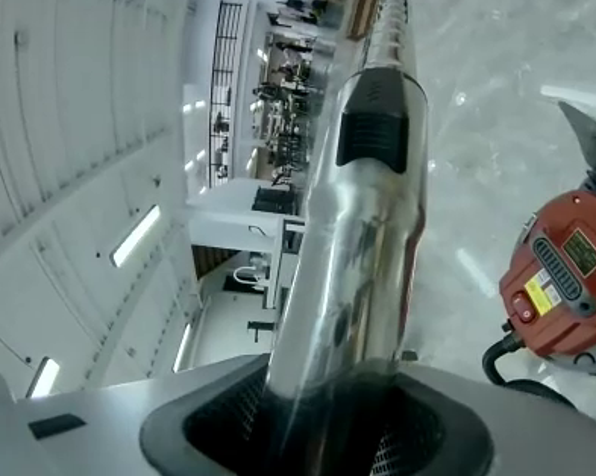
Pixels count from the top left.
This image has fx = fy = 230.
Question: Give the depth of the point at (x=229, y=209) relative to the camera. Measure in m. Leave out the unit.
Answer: 4.62

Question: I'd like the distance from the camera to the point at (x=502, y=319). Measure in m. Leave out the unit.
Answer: 0.63

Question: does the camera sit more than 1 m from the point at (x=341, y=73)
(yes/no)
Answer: Yes

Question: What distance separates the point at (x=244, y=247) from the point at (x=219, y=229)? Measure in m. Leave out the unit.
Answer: 0.78

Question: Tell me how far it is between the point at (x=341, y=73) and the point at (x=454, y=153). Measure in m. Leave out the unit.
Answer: 2.99

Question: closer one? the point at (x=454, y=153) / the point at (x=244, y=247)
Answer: point at (x=454, y=153)

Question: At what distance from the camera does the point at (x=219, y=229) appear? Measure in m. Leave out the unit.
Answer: 4.92

